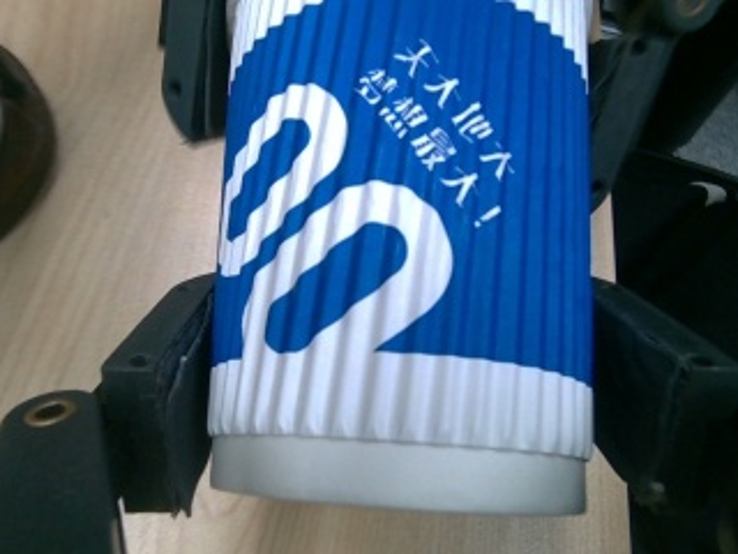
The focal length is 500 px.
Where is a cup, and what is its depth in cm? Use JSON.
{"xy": [404, 266], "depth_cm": 5.6}
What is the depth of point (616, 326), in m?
0.076
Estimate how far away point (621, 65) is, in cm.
9.8
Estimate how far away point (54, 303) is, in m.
0.162
